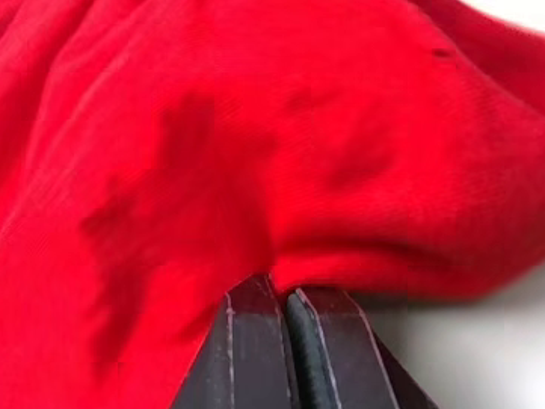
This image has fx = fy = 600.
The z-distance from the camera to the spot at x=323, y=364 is seven centimetres.
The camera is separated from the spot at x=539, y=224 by eight centimetres.
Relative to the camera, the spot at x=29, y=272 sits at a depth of eleven centimetres.
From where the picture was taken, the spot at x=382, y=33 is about nine centimetres away.
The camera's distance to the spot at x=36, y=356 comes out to eleven centimetres.
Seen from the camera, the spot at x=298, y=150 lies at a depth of ten centimetres.
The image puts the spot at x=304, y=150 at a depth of nine centimetres.
